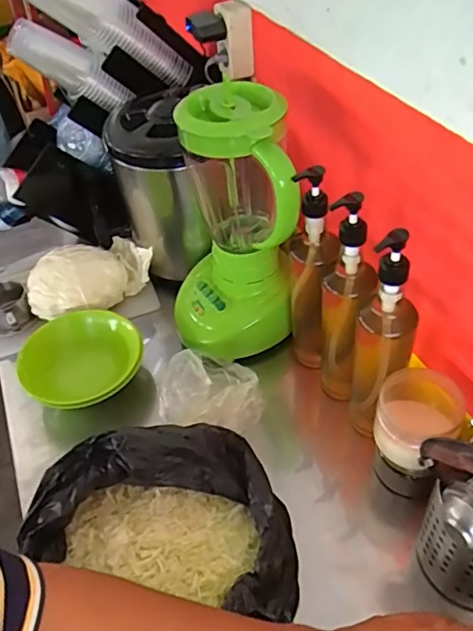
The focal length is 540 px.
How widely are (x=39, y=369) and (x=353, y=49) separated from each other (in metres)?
0.60

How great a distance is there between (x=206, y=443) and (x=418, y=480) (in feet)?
0.84

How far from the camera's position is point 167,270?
95.2 cm

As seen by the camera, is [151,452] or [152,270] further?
[152,270]

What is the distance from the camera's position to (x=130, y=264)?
38.41 inches

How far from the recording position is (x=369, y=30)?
0.57 m

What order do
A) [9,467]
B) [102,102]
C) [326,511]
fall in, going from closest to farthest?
[102,102] → [326,511] → [9,467]

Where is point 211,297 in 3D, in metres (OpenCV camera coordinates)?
(-0.038, -0.028, 0.817)

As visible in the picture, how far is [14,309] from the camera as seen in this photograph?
87.6cm

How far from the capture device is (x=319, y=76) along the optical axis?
0.70 meters

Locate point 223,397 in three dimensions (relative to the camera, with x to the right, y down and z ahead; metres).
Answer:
(-0.016, 0.102, 0.682)

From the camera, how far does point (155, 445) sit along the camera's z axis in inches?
23.82

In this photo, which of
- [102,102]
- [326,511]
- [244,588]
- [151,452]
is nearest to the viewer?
[244,588]

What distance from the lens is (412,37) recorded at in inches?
19.42

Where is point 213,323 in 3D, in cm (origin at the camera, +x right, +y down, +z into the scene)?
(-3.4, 1.2, 81.8)

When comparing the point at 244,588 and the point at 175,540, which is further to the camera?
the point at 175,540

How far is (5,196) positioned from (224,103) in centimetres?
50.6

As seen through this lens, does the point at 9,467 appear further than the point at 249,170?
Yes

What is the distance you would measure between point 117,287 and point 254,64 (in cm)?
42.1

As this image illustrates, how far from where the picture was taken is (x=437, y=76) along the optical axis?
0.48 metres

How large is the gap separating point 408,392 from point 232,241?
30.8 cm

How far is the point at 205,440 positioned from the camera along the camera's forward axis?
626 millimetres

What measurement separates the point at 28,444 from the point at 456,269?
0.60 metres
